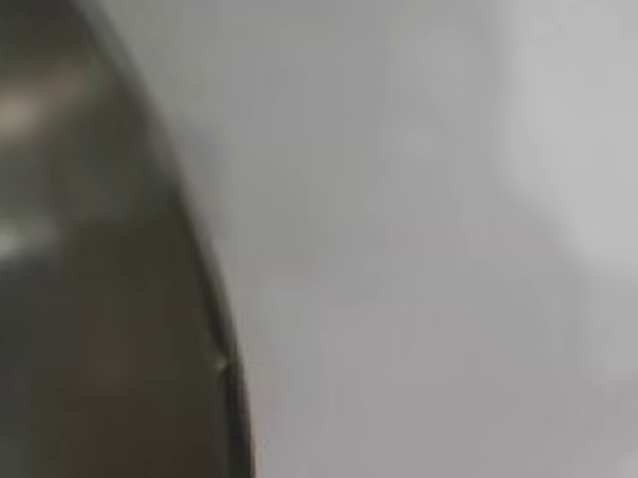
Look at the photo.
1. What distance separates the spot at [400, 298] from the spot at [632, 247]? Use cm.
roughly 2.8 cm
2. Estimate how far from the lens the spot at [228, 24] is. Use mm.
roughly 144 mm
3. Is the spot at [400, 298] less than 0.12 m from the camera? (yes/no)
no
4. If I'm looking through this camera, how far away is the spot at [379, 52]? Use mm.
roughly 144 mm
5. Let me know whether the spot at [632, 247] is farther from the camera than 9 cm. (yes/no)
yes
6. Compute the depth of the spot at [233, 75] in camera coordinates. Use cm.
roughly 14.4 cm
